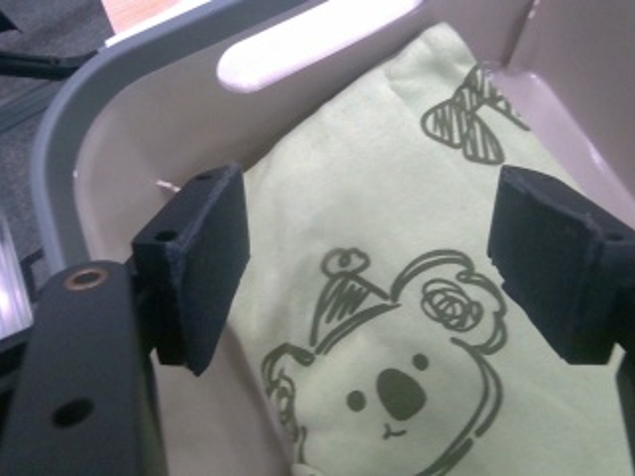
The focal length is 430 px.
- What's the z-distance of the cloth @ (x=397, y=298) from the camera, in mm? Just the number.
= 141
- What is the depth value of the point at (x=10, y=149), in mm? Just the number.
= 1125
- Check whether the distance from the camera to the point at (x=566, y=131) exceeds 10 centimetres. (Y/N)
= Y
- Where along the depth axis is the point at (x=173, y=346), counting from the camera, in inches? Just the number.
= 3.2
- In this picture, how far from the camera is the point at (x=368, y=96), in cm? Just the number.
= 15.7
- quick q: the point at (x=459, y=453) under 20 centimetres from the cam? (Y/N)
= Y
